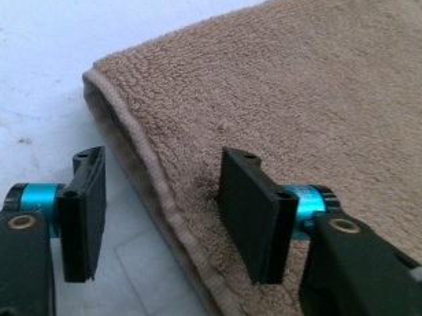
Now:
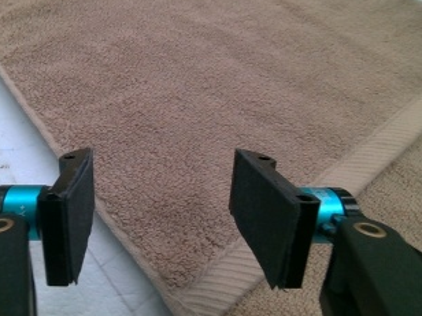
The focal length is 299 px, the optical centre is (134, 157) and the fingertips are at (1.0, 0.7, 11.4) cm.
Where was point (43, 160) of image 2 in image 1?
[78, 139]
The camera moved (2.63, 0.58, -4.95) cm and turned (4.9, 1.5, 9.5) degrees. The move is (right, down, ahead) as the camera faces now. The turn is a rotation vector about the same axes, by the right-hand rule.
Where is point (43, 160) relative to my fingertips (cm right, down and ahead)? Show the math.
Match in image 1: (78, 139)
Lens distortion: small
Without the rotation = (78, 139) rotated by (-4.9, -1.5, -9.5) degrees = (70, 175)
Disparity in x = 70 - 43 = 27 px
Pixels from centre = 70 - 134 = -64 px
Depth = (focal length * move right - pixels from centre * move ahead) / disparity = (299 * 2.63 - (-64) * (-4.95)) / 27 = (786.37 - 316.8) / 27 = 469.57 / 27 = 17.4 cm
Right of the camera = (x - centre x) * depth / focal length = (43 - 134) * 17.4 / 299 = -5.3 cm
Down from the camera = (y - centre y) * depth / focal length = (160 - 157) * 17.4 / 299 = 0.2 cm
From the fingertips = (right, down, depth) - fingertips = (-5.3, 0.2, 17.4) - (1.0, 0.7, 11.4) = (-6.3, -0.5, 6.0) cm
Between the fingers? no
